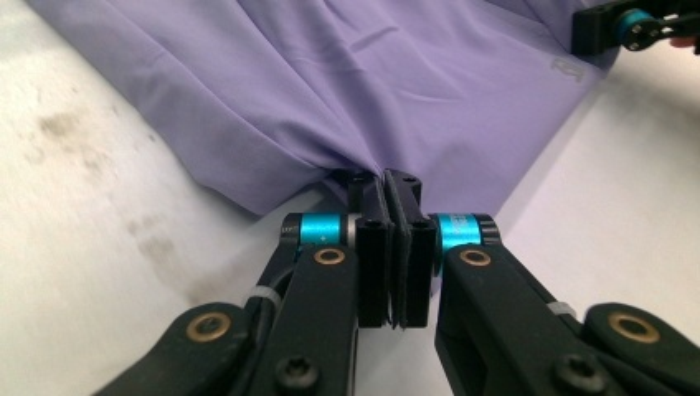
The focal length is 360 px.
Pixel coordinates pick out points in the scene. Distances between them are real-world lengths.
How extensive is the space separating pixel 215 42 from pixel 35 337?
9.5cm

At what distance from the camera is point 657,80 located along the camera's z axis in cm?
23.4

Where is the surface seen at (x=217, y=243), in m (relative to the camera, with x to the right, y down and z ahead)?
(-0.038, 0.013, 0.103)

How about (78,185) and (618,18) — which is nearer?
(78,185)

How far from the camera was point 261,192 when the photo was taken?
0.319 feet

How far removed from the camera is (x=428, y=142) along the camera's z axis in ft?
0.422

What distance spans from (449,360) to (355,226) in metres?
0.033

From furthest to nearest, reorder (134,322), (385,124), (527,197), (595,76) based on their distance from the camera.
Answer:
(595,76) → (527,197) → (385,124) → (134,322)

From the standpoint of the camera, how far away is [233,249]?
0.104 metres

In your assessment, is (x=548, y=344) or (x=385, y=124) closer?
(x=548, y=344)

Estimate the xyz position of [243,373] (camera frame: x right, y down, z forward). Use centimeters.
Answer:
(-1.5, 2.5, 5.2)

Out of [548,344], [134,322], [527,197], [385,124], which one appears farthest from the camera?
[527,197]

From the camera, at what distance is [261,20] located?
0.135 meters

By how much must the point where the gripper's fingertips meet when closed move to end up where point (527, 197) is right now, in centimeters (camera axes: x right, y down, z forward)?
(6.3, -0.2, 3.5)

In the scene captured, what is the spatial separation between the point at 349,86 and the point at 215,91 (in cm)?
4.8

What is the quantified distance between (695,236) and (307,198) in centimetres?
18.3

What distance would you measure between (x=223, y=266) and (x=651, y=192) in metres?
0.196

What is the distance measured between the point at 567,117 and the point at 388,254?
0.154m

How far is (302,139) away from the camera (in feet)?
0.332

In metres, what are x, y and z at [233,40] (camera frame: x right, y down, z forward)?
(-0.039, -0.053, 0.120)

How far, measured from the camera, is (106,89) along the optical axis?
0.391ft

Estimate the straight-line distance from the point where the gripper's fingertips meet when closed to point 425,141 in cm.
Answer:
3.3

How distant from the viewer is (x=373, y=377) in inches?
3.81

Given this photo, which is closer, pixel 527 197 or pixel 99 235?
pixel 99 235

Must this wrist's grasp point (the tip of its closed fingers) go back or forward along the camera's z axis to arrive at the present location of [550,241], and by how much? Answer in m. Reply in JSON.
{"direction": "forward", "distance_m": 0.027}

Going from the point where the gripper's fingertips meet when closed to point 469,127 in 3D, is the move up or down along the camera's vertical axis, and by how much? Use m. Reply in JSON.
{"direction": "up", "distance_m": 0.030}

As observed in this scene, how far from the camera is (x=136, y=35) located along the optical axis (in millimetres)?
108
